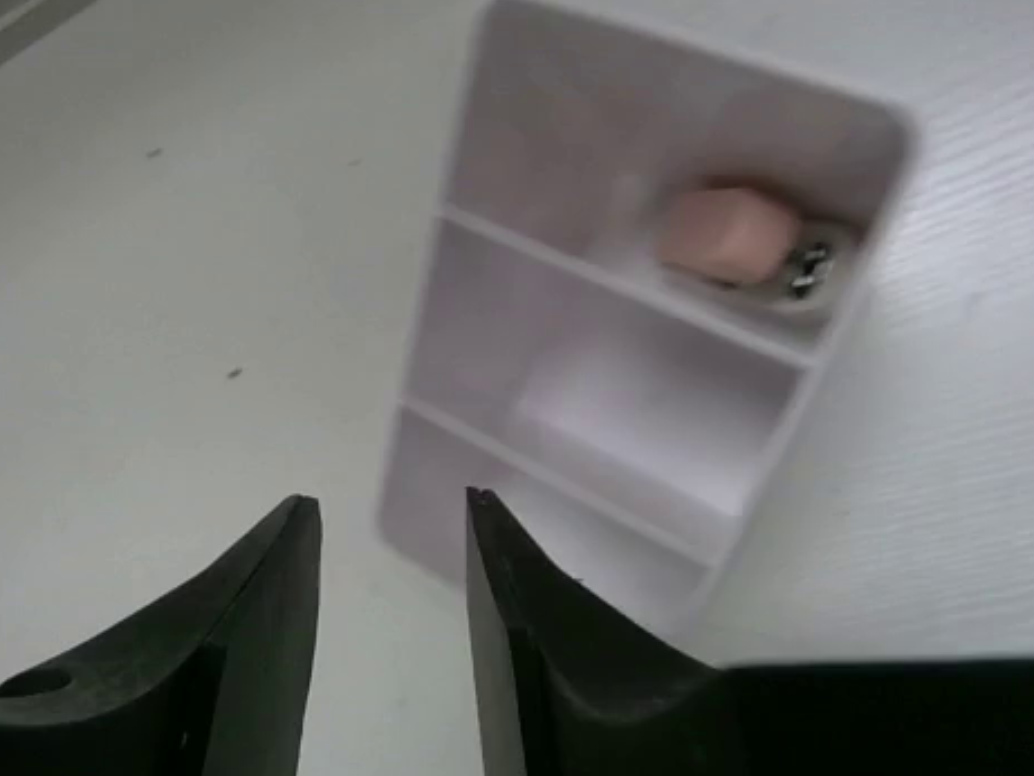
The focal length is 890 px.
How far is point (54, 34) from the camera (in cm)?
43.4
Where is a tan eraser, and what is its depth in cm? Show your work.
Position in the image: (730, 234)
Endpoints: (717, 280), (740, 188)
Size in pixels = sqrt((740 - 717)**2 + (280 - 188)**2) = 95 px
Actual size ~ 2.5 cm
Distance = focal length * actual size / size in pixels = 890 * 2.5 / 95 = 23.4 cm
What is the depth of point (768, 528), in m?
0.29
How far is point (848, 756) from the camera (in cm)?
3.1
